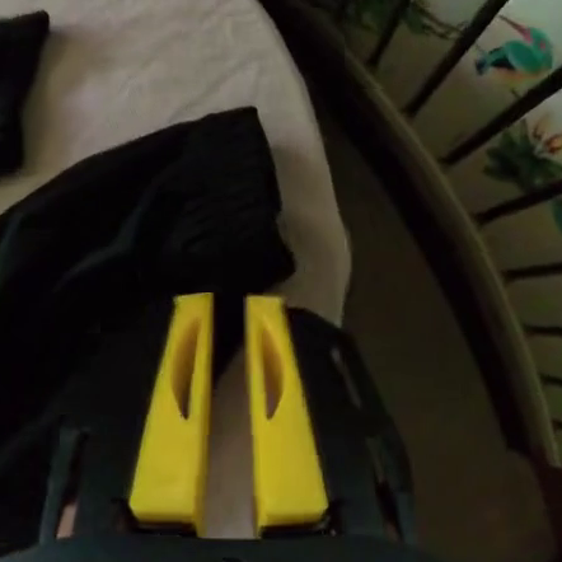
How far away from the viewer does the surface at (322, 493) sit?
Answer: 6.1 cm.
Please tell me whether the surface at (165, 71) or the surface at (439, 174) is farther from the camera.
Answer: The surface at (439, 174).
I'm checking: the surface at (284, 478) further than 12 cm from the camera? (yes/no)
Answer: No.
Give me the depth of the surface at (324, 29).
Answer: 72.9 cm.
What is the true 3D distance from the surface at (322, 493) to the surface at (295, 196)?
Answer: 17.0 cm.
